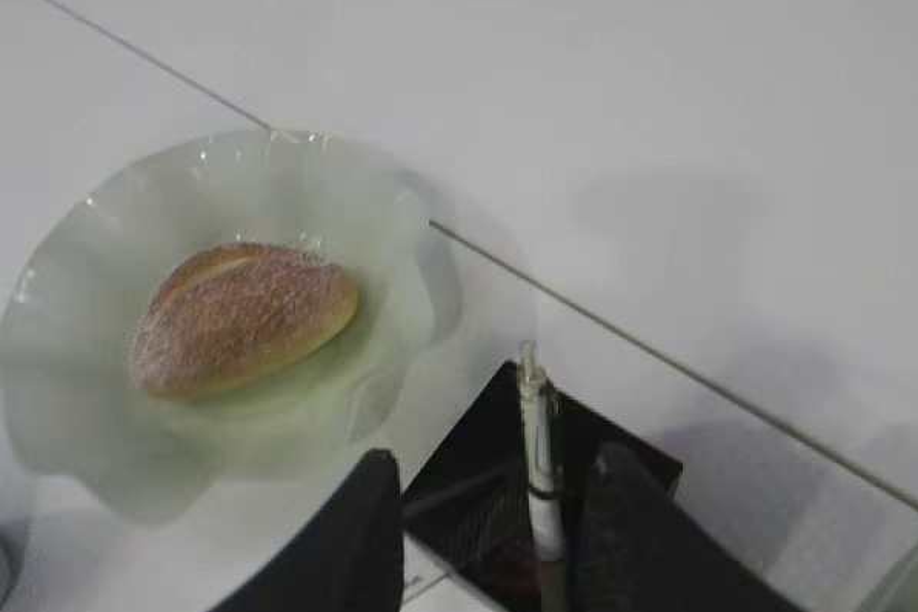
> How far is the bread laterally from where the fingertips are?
Probably 10.7 cm left.
